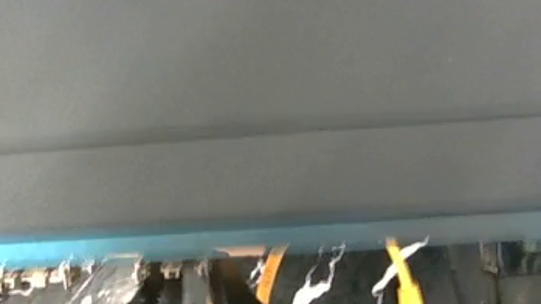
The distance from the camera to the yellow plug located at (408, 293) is 412 millimetres.
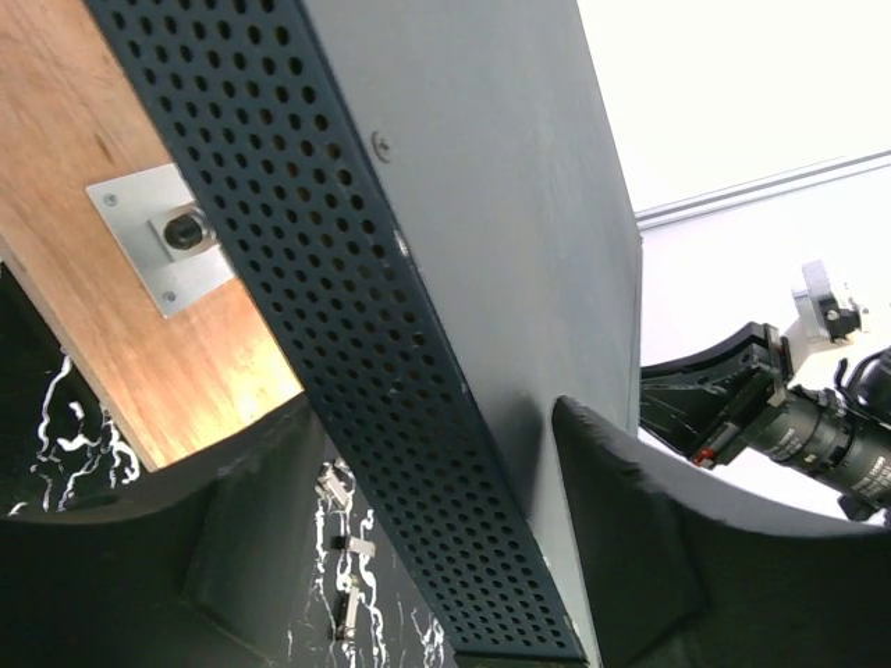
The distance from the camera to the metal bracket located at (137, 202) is 390 millimetres.
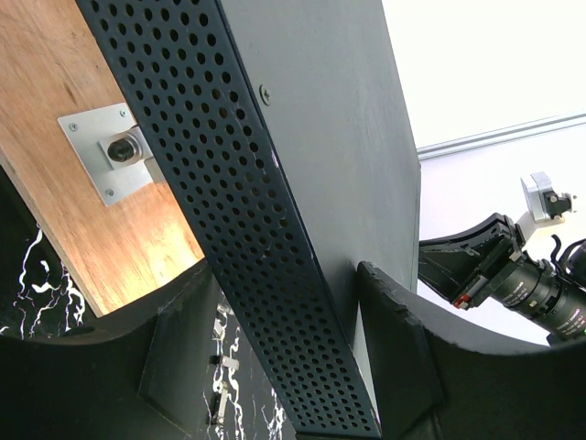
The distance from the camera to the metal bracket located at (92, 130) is 391 millimetres.
